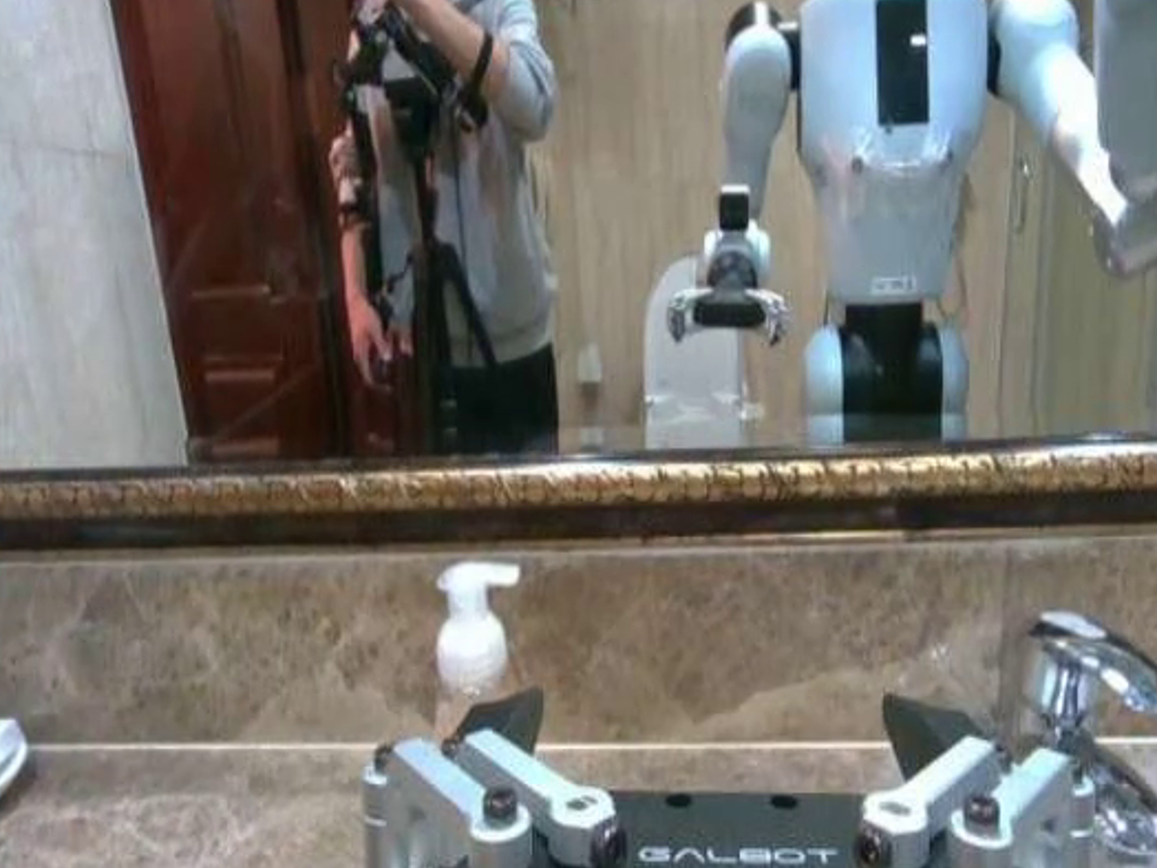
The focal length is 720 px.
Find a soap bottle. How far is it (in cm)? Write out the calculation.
Position in the image: (471, 637)
Opposite edges: (438, 648), (506, 650)
Size in the image = √((506 − 438)² + (650 − 648)²) = 68 px
True size ≈ 4.1 cm
Distance from the camera = focal length × true size / size in the image = 720 × 4.1 / 68 = 43.4 cm
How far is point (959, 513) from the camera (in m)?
0.501
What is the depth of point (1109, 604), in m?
0.502
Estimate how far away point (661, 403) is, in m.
2.457
